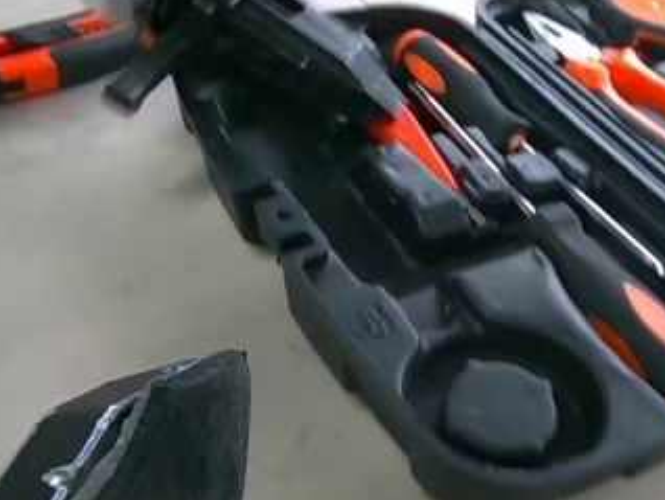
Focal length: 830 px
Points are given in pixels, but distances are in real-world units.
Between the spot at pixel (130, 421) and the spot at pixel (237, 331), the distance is 0.195 m.
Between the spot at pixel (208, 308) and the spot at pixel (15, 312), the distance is 0.059 m.
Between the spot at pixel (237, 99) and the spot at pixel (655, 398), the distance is 0.204 m.
